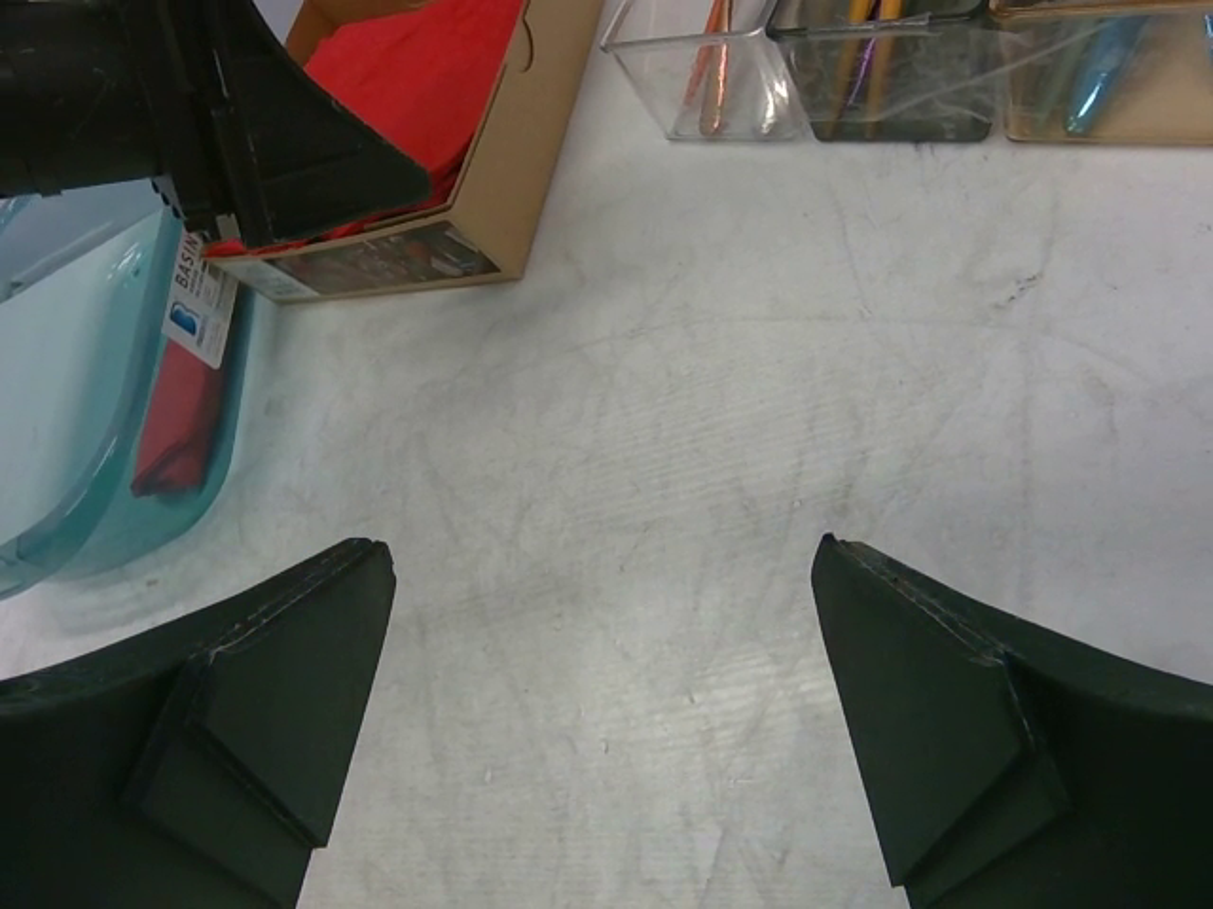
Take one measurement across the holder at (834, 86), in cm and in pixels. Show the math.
Physical span ≈ 7.5 cm
Edges: (791, 71), (995, 71)
Span in pixels = 995 - 791 = 204 px
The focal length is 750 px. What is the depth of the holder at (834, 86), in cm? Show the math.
Distance from the camera = focal length * physical span / span in pixels = 750 * 7.5 / 204 = 27.6 cm
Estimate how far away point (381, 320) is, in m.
0.441
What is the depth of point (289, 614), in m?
0.103
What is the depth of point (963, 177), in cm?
29.6
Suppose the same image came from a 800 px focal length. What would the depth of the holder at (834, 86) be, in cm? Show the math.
Distance from the camera = focal length * physical span / span in pixels = 800 * 7.5 / 204 = 29.4 cm
